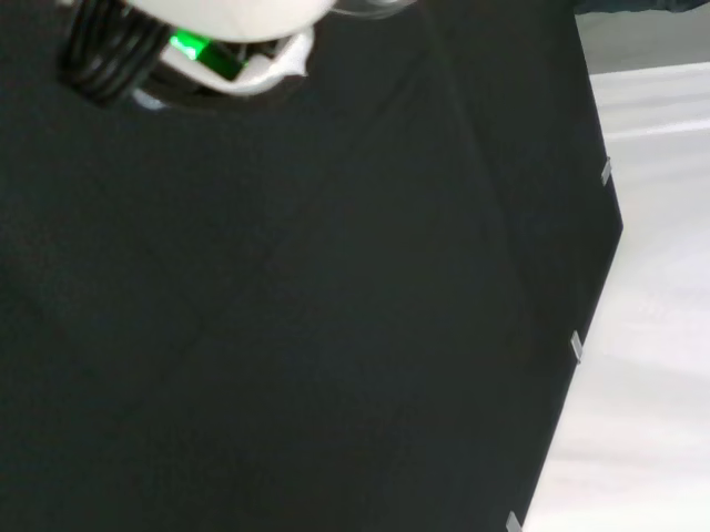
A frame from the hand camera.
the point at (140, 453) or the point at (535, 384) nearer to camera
The point at (140, 453).
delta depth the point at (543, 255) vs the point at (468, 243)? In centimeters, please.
About 15.2 centimeters.
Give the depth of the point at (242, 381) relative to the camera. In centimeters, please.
About 40.8 centimeters.
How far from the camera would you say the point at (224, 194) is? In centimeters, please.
About 39.3 centimeters.
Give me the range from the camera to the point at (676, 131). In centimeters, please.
About 104.6 centimeters.
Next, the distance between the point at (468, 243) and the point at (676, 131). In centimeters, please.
About 58.4 centimeters.
